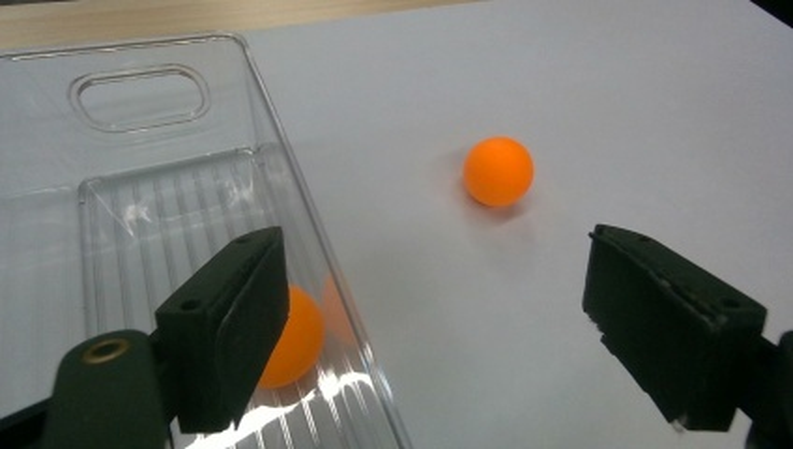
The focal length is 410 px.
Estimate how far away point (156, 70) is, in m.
0.184
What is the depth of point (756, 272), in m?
0.248
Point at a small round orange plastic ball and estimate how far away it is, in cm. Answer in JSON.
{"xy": [500, 163], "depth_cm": 22.0}
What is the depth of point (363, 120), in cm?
27.0
